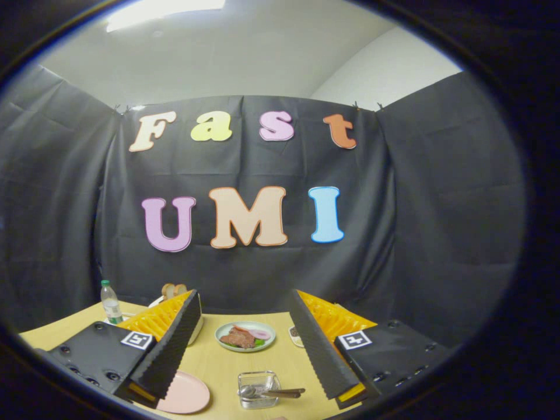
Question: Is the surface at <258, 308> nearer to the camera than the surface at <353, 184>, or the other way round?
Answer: The surface at <258, 308>

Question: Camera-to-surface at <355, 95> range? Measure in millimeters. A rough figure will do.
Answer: Around 1205 mm

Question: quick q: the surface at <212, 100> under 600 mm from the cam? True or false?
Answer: False

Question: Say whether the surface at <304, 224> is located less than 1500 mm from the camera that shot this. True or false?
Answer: True

